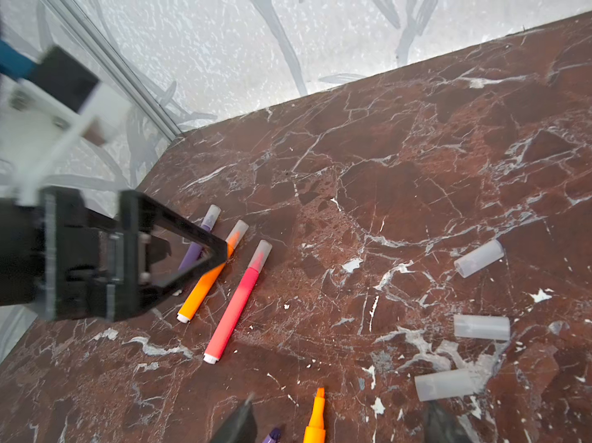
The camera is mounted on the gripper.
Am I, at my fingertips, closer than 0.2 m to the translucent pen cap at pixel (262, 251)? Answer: No.
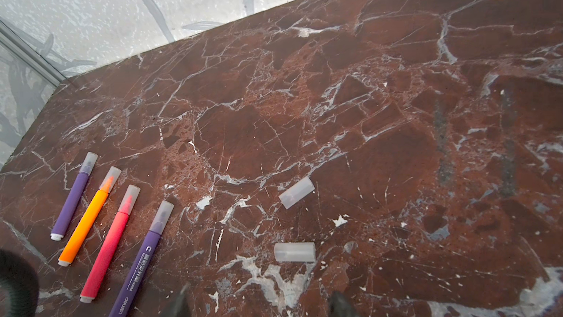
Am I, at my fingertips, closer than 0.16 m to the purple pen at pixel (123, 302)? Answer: No.
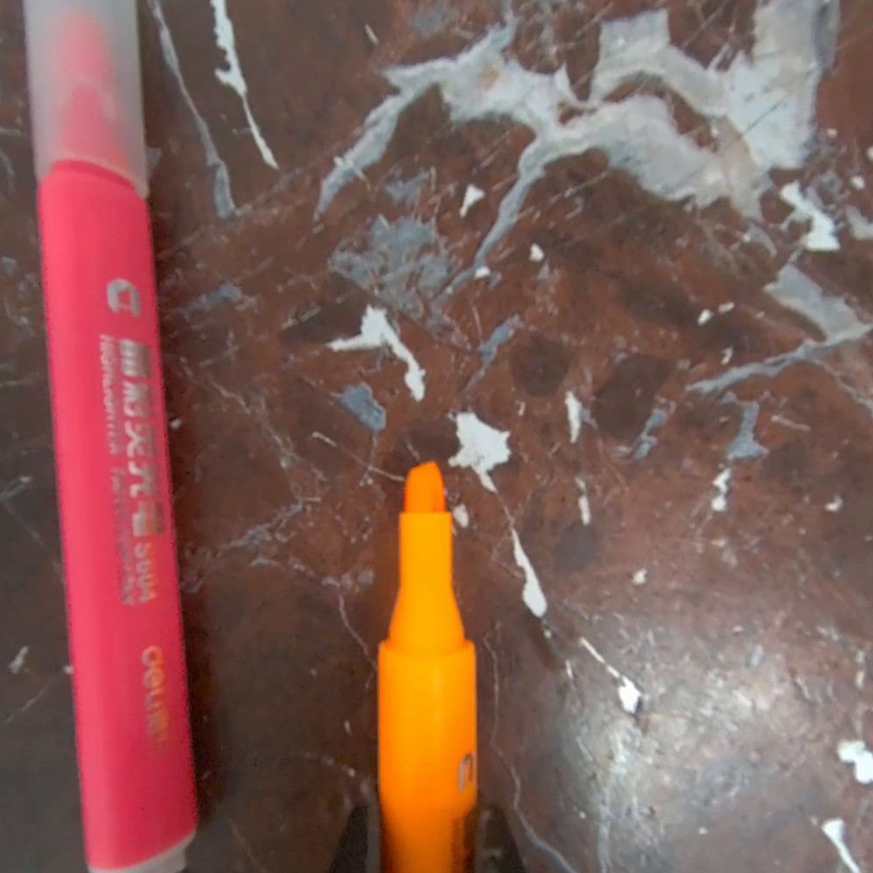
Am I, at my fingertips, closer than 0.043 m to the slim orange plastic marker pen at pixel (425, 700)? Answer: Yes.
